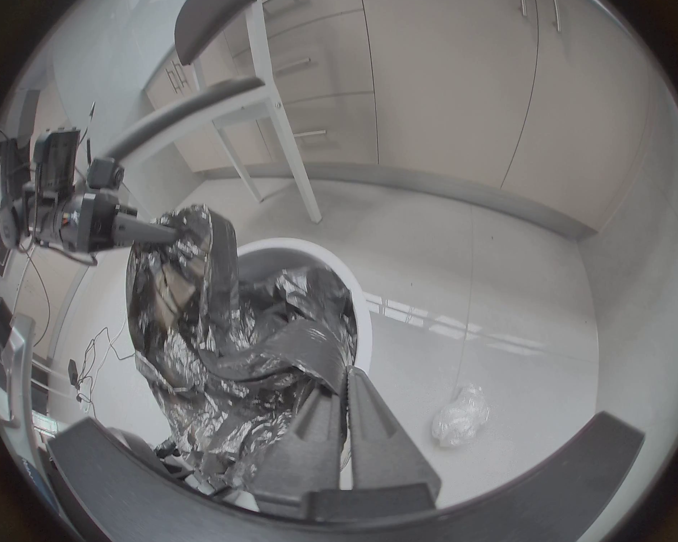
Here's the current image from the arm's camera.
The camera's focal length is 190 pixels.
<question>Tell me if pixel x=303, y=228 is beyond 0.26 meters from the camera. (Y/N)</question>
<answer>Y</answer>
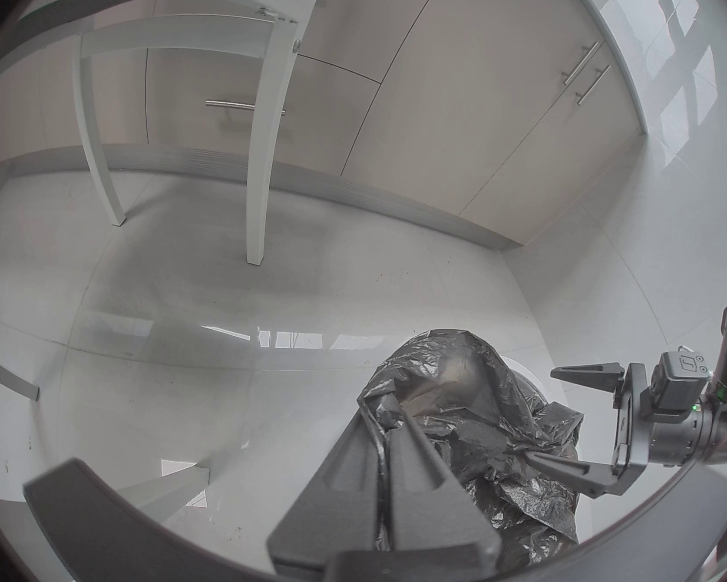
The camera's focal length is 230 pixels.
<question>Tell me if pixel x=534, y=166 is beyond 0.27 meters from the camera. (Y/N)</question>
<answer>Y</answer>
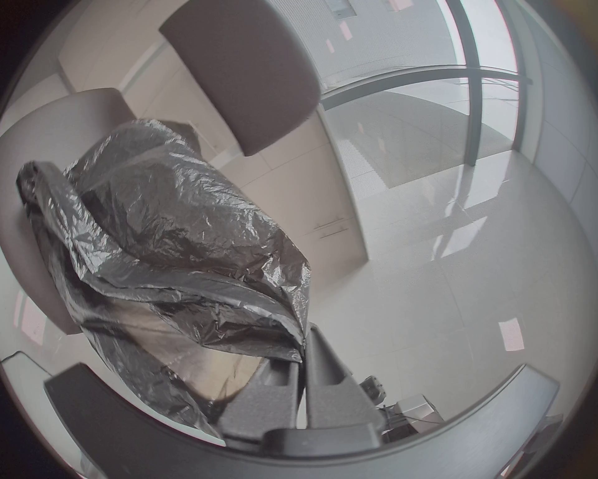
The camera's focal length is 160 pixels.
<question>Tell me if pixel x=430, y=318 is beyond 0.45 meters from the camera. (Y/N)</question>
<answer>Y</answer>
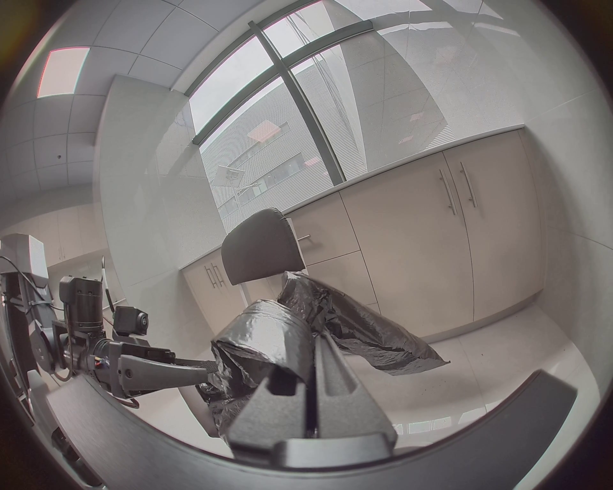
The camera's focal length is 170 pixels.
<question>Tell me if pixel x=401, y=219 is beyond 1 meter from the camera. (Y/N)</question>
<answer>N</answer>
